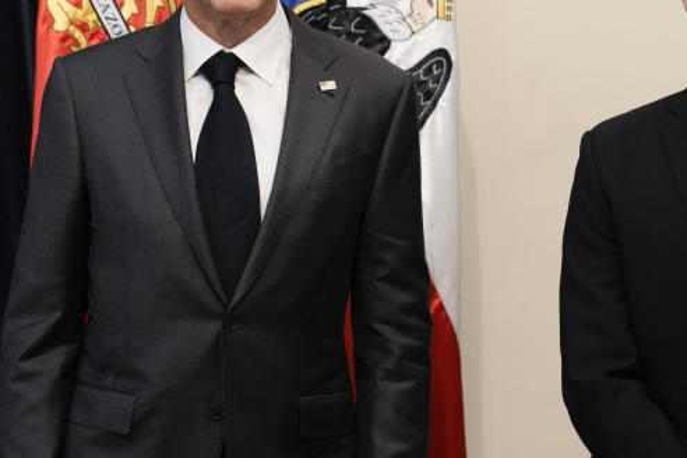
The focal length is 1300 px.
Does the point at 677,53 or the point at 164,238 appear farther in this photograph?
the point at 677,53

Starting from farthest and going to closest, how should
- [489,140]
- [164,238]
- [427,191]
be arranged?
[489,140] > [427,191] > [164,238]

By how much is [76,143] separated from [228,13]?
29 cm

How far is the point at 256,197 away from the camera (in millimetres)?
1853

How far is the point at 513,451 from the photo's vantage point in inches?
122

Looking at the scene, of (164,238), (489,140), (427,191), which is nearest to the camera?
(164,238)

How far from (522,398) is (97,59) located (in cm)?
154

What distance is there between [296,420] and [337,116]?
17.3 inches

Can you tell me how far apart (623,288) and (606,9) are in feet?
4.27

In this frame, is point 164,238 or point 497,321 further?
point 497,321

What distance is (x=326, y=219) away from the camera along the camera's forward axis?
1855mm

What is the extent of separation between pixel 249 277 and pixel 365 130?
11.1 inches

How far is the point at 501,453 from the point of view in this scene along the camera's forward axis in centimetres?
310

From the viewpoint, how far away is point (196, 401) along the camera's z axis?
72.0 inches

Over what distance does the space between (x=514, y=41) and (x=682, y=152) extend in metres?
1.23

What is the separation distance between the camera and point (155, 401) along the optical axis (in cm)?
183

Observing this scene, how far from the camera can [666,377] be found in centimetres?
183

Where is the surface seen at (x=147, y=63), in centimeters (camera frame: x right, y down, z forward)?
(-28, -24, 193)

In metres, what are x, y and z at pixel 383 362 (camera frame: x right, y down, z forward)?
(0.06, 0.20, 1.92)

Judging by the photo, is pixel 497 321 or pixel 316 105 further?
pixel 497 321

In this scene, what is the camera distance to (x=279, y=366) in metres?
1.84

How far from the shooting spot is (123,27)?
100 inches

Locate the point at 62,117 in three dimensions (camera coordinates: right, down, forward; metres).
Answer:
(-0.40, -0.16, 1.90)
